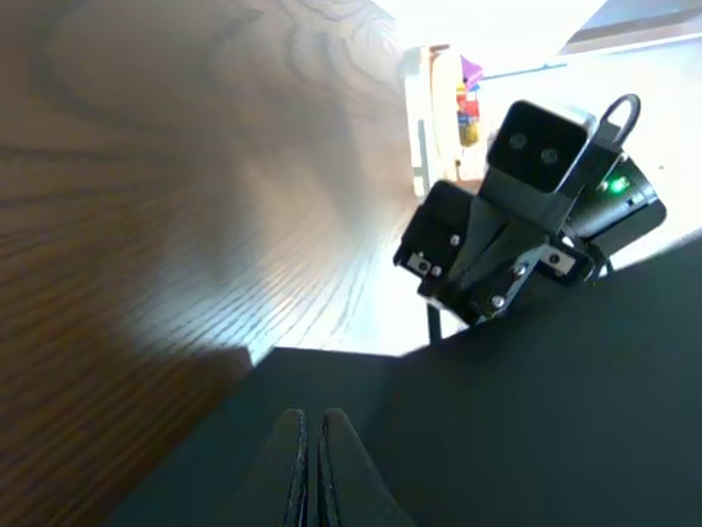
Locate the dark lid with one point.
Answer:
(541, 425)

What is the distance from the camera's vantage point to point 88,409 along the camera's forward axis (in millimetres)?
174

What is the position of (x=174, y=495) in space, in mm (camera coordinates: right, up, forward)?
(-71, -93, 184)

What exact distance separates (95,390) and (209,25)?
0.20 metres

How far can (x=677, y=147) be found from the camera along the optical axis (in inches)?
99.58

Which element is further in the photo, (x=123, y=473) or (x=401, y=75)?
(x=401, y=75)

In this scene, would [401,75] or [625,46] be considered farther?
[625,46]

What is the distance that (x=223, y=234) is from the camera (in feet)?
0.89

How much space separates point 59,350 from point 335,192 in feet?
1.10

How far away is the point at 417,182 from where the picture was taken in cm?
103.5

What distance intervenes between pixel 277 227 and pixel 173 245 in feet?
0.39

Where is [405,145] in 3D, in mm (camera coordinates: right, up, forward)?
(93, 206, 841)

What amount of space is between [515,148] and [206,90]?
0.565ft

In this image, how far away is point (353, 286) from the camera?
20.12 inches

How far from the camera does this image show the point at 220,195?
26.9 centimetres

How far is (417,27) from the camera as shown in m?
0.92

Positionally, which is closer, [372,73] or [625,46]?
[372,73]

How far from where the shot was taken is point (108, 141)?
18.9 cm
